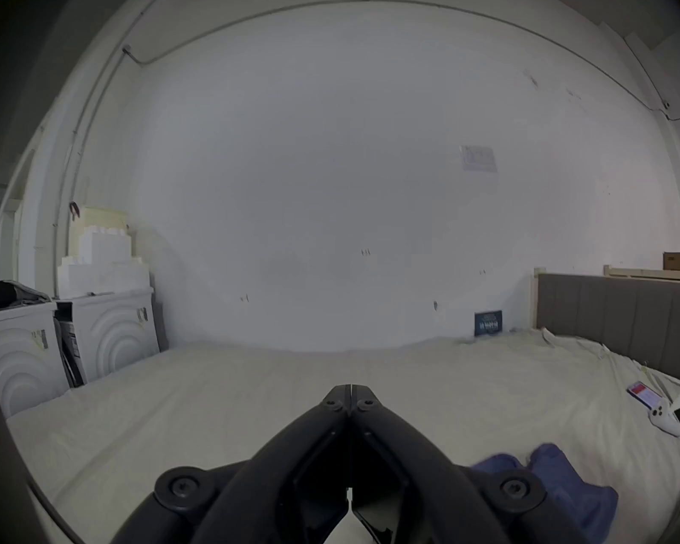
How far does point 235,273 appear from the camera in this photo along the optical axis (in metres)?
1.213

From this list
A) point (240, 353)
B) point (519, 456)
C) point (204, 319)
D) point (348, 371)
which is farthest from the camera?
point (204, 319)

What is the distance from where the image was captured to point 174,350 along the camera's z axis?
1039mm

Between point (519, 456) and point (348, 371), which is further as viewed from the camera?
point (348, 371)

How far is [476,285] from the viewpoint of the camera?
1.110m

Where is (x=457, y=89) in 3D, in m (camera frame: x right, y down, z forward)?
(0.704, -1.139, 1.094)

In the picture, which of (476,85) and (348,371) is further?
(476,85)

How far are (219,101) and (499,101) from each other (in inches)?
71.55

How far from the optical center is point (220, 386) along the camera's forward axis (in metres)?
0.695

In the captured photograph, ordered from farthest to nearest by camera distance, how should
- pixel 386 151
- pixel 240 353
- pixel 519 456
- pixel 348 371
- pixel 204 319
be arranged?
pixel 204 319 > pixel 386 151 > pixel 240 353 > pixel 348 371 > pixel 519 456

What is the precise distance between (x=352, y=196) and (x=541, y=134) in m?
1.370

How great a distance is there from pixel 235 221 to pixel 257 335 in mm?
620

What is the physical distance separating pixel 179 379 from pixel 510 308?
1.590m

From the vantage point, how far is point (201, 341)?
48.67 inches

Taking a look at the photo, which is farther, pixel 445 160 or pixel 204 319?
pixel 204 319

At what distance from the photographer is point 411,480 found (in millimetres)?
46

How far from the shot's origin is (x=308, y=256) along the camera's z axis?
1179 millimetres

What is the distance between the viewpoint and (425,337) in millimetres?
1133

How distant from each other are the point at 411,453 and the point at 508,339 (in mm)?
1181

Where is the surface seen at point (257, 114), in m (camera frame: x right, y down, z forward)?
(-0.498, -0.937, 1.197)

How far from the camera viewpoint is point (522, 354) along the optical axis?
0.708 m

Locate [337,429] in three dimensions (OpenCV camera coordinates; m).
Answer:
(-0.001, 0.057, 0.076)

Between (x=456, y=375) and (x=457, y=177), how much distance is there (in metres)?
0.972
